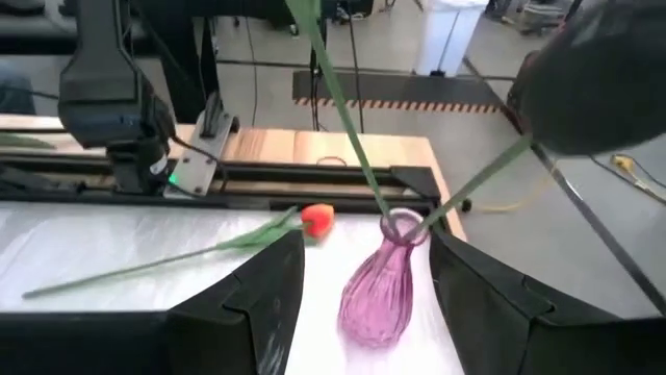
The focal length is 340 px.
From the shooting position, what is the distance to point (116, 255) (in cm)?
35.6

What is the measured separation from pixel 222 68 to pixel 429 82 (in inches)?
62.46

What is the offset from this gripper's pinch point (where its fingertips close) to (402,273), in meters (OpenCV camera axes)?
(0.038, 0.045, 0.145)

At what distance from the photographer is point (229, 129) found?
510mm

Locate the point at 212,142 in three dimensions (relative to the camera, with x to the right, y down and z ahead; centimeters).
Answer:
(-17.8, -6.8, 47.6)

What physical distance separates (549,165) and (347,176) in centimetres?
197.1

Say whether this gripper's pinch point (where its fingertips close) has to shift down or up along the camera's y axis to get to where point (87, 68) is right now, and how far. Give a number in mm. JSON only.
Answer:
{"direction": "up", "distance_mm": 133}

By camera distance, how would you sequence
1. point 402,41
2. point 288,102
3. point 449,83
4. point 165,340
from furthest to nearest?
point 402,41 > point 449,83 > point 288,102 > point 165,340

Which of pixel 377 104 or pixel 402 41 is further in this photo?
pixel 402 41

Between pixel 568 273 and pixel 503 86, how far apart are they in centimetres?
178.3

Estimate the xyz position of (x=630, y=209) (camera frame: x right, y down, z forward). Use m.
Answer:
(1.535, 0.106, 1.743)

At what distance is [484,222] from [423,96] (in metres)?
1.211

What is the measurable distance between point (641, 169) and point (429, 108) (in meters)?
1.333

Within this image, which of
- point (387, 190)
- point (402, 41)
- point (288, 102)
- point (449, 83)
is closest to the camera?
point (387, 190)

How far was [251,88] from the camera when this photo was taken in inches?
90.77

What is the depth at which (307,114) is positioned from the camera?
212.8cm

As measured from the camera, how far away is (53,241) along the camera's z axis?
36.2 centimetres

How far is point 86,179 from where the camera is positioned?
0.413 meters

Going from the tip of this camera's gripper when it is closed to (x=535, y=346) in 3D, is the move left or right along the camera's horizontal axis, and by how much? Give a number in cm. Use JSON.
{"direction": "right", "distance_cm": 2.3}

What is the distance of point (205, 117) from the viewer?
0.512 metres

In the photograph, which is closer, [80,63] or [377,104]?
[80,63]

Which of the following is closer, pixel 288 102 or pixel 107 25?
pixel 107 25

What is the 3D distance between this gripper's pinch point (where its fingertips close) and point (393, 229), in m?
0.123

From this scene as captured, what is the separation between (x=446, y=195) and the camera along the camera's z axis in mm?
459

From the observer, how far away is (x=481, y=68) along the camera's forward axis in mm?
2937

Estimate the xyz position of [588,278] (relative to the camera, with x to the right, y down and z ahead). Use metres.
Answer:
(1.057, 0.375, 1.400)

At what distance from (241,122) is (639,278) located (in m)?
2.107
